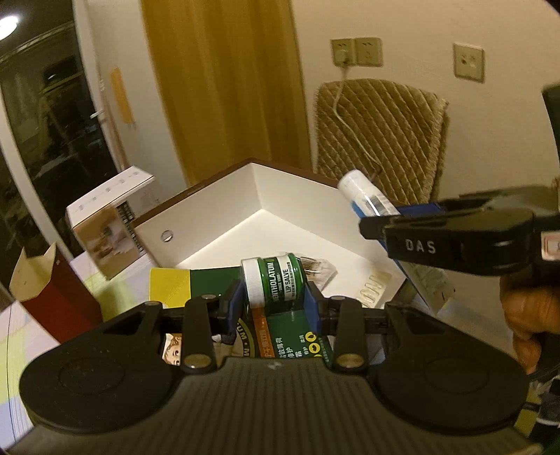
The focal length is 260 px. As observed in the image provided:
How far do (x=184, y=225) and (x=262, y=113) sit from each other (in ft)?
1.621

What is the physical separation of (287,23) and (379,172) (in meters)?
0.576

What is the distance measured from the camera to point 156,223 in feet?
1.237

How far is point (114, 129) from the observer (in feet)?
3.509

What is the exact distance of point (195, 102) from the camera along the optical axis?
1.946ft

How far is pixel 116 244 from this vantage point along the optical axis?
0.414 metres

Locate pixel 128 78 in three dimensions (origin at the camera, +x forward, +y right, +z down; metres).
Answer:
(0.636, -0.460, -0.455)

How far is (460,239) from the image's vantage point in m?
0.092

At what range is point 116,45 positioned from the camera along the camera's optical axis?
592 millimetres

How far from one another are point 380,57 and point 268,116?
1.293 feet

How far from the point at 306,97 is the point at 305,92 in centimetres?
1.9

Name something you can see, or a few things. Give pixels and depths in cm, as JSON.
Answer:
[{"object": "little green jar", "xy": [271, 282], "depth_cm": 14.2}]

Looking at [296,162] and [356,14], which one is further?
[296,162]

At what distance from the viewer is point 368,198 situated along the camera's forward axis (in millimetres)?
208

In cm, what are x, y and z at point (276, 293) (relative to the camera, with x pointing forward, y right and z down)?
(14.1, 0.1, 3.9)

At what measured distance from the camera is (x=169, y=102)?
0.547 metres

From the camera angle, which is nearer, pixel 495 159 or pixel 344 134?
pixel 495 159

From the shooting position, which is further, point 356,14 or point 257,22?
point 257,22
